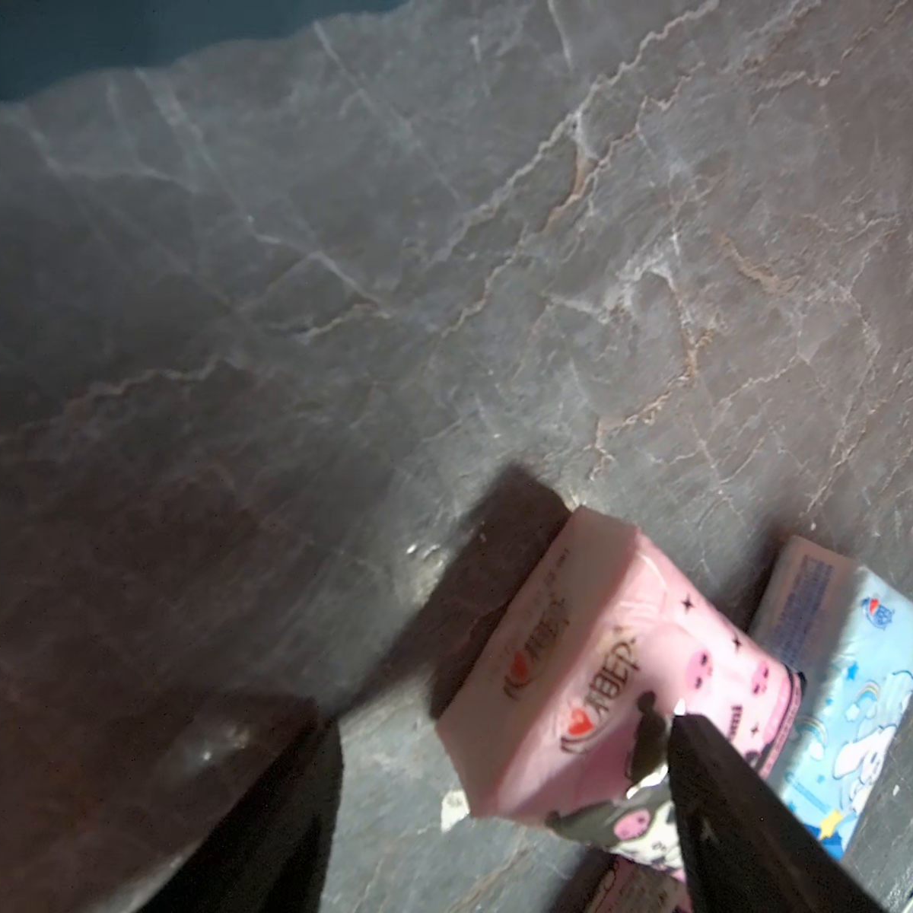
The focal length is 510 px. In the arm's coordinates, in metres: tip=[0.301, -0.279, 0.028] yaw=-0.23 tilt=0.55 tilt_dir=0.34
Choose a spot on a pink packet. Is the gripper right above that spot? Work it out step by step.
Pink packet: at (611, 651)
Going straight down, the gripper lands at: (507, 743)
Error right in the picture ≈ 0.015 m
Error up in the picture ≈ 0.019 m
Picture right, in the arm's axes = (cos(yaw), sin(yaw)) = (cos(-0.23), sin(-0.23)) = (0.974, -0.228)
Picture up, in the arm's axes = (-sin(yaw), cos(yaw)) = (0.228, 0.974)
Move = error right · picture right + error up · picture up = 0.015 · (0.974, -0.228) + 0.019 · (0.228, 0.974) = (0.019, 0.015) m
New position = tip + move = (0.301, -0.279) + (0.019, 0.015) = (0.320, -0.264) m
Distance to move = √(0.019² + 0.015²) = 0.024 m
Lined up (within 0.02 m)? 0.024 ≥ 0.02, so no
